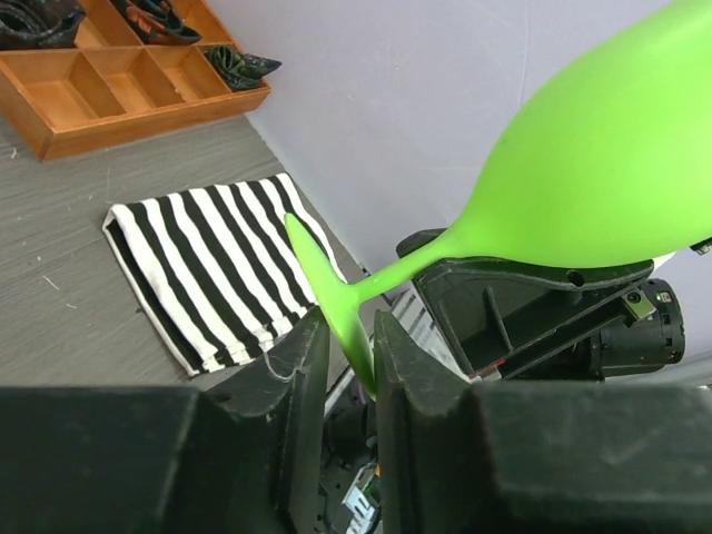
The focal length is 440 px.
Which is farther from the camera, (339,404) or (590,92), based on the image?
(339,404)

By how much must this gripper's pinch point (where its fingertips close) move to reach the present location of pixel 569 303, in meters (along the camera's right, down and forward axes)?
(0.102, -0.001, 0.053)

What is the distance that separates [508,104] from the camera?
0.569m

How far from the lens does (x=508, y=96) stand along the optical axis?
565 millimetres

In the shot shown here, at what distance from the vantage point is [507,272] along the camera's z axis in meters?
0.167

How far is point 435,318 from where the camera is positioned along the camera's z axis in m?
0.181

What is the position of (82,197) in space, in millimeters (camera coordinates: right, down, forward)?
(-277, -73, 437)

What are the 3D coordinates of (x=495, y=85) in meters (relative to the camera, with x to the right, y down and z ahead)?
(0.182, -0.240, 0.564)

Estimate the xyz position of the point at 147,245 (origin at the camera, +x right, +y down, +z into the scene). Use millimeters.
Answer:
(-211, -24, 438)

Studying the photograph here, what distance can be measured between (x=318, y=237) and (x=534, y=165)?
0.509m

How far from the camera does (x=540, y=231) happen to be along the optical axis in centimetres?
14.5

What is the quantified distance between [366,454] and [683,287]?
491 mm

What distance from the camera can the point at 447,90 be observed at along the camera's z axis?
0.591 meters

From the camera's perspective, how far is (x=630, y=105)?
12.7cm

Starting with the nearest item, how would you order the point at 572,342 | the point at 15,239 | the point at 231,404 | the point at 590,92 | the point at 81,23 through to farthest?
the point at 231,404, the point at 590,92, the point at 572,342, the point at 15,239, the point at 81,23

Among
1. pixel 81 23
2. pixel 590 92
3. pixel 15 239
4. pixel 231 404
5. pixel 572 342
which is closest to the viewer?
pixel 231 404

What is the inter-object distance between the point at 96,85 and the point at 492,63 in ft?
1.540

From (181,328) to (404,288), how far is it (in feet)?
1.389

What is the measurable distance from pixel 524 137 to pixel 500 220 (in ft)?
0.092

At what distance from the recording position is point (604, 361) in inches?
10.83

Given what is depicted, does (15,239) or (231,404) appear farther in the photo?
(15,239)

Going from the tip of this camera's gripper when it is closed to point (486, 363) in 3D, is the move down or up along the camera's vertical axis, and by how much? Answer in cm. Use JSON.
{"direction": "down", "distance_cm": 2.7}

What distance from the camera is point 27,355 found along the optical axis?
1.136 ft

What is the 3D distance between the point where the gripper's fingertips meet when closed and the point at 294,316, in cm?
40.9

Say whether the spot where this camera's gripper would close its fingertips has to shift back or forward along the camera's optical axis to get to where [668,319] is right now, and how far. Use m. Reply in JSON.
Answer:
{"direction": "forward", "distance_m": 0.111}

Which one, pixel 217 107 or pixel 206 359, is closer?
pixel 206 359

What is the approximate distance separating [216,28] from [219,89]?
0.434 ft
